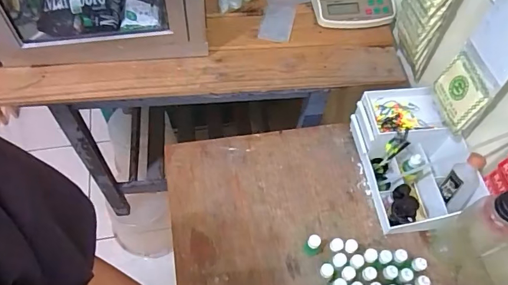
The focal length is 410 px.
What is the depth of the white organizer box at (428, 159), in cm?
69.5
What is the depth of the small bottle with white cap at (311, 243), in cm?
64.2
